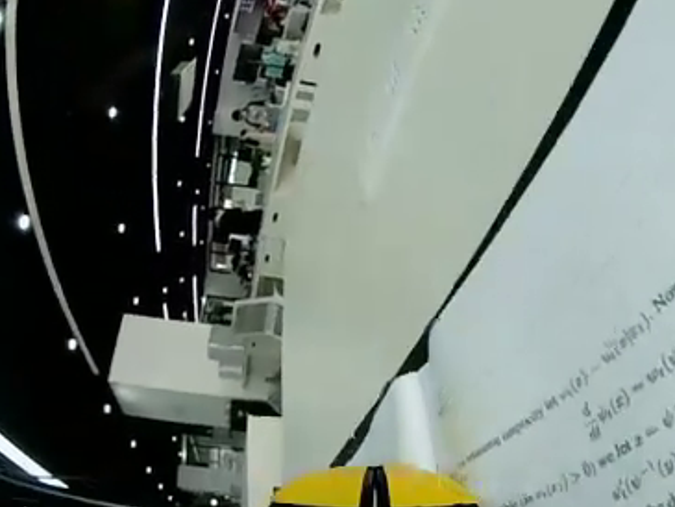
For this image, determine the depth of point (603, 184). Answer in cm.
Around 5.9cm

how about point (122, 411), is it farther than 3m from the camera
Yes

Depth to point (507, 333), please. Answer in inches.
Around 3.3in

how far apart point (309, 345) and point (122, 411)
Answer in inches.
Around 193.6in

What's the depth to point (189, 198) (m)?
Around 5.504m

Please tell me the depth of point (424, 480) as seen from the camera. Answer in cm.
Around 8.9cm

